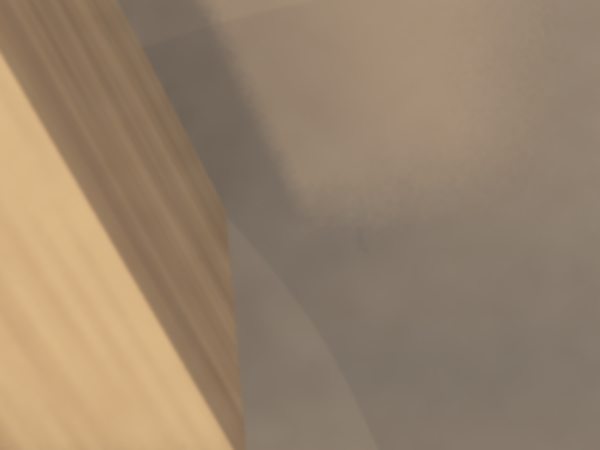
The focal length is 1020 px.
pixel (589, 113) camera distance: 12.3 centimeters
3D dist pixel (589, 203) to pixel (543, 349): 2.2 centimeters
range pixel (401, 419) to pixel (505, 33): 5.6 centimeters
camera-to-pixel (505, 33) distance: 11.6 centimeters
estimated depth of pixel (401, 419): 14.4 centimeters
